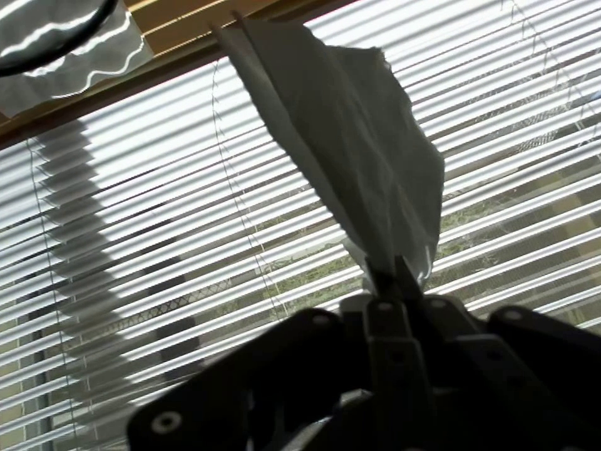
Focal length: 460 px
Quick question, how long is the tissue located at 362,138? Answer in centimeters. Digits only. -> 10
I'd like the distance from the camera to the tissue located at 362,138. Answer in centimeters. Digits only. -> 16
